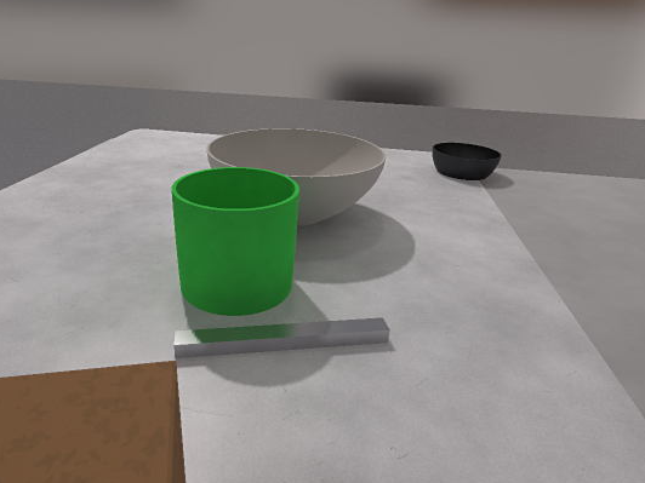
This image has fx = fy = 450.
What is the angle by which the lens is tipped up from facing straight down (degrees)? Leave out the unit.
63
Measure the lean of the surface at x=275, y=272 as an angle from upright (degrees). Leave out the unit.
2
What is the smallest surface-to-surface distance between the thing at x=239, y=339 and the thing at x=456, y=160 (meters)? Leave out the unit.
0.258
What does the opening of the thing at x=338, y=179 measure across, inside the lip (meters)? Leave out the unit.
0.123
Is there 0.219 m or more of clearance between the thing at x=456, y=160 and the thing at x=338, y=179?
No
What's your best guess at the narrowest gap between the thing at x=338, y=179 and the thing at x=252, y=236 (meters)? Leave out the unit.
0.012
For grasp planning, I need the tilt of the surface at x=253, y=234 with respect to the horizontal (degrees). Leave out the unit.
89
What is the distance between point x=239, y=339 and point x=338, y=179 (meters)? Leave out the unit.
0.120
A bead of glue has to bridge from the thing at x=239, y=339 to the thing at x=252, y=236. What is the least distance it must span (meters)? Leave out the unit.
0.018
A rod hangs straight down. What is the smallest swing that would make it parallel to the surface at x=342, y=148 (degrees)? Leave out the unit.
18
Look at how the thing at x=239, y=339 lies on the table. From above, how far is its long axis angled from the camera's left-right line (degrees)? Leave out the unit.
13
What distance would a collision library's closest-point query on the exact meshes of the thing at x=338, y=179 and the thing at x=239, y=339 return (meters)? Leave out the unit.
0.089
